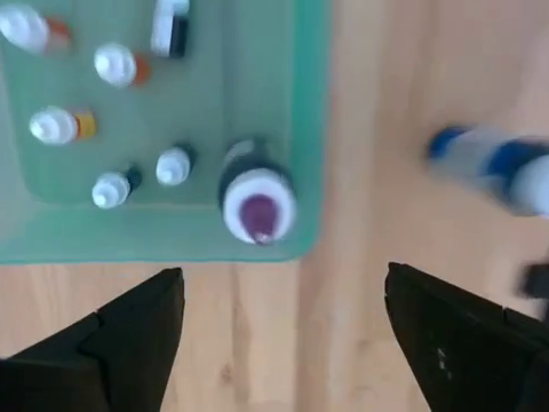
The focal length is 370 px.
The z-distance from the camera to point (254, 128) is two hundred twenty-nine millimetres.
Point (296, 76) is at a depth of two hundred twenty-one millimetres.
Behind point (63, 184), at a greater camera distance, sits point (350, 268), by thirty-nine millimetres.
